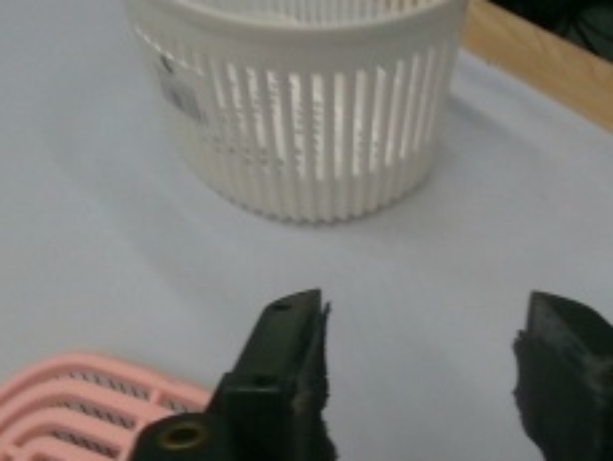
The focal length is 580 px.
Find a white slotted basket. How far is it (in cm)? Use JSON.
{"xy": [301, 73], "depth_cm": 20.6}
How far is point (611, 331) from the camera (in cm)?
8.5
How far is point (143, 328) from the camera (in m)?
0.238
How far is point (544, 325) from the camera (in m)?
0.094
